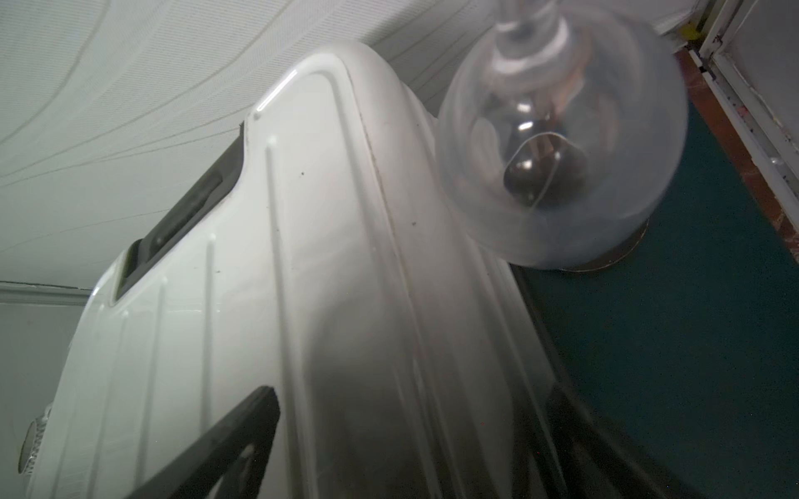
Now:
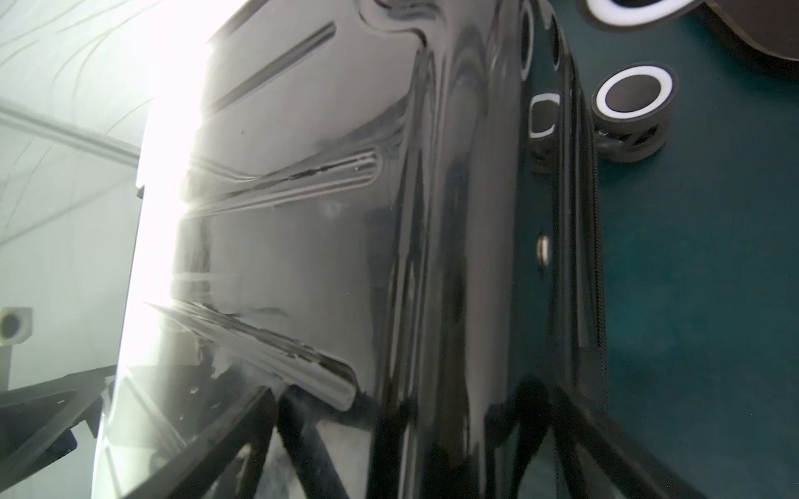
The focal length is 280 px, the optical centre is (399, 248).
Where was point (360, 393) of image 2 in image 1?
moved
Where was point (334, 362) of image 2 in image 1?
moved
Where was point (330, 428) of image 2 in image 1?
moved
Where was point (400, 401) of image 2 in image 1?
moved
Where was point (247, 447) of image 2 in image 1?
on the gripper
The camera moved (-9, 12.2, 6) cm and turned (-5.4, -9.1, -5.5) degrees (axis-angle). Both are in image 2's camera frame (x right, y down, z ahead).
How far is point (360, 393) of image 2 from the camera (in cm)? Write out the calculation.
Same point in image 1: it moved, so can't triangulate
Estimated depth ≈ 8.2 cm
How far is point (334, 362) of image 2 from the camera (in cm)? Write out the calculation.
Same point in image 1: it moved, so can't triangulate
Estimated depth ≈ 9.0 cm
